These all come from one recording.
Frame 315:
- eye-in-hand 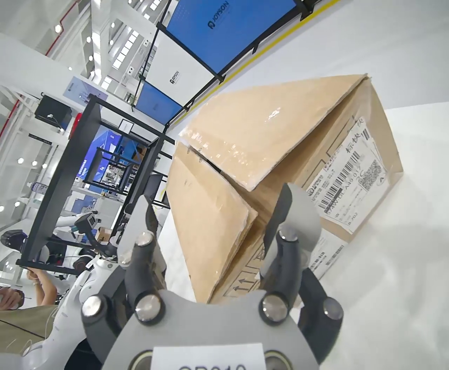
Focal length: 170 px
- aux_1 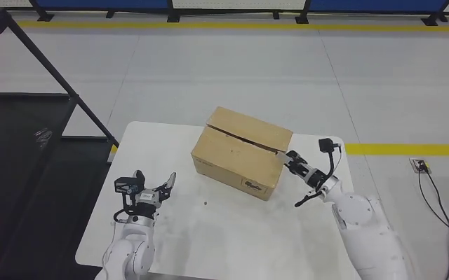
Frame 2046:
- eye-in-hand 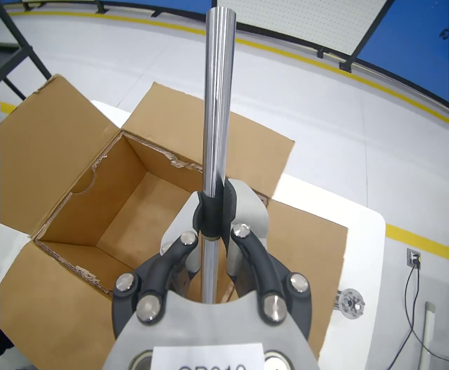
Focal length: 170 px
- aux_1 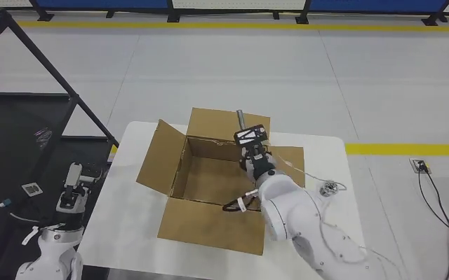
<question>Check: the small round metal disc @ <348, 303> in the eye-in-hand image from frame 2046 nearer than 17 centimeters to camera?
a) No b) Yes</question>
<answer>a)</answer>
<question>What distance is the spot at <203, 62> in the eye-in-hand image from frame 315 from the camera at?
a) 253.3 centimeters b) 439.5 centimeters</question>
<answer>a)</answer>
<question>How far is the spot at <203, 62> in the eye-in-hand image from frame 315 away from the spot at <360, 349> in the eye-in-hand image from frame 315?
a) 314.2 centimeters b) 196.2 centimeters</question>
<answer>a)</answer>
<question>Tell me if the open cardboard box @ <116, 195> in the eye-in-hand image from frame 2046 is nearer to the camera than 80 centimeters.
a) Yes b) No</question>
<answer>a)</answer>
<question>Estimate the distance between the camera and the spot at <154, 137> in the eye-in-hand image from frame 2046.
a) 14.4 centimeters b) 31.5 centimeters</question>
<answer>b)</answer>
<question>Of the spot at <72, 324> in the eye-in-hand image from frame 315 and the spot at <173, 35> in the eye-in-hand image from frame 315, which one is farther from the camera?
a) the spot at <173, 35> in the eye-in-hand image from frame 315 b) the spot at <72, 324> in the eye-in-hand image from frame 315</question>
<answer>a)</answer>
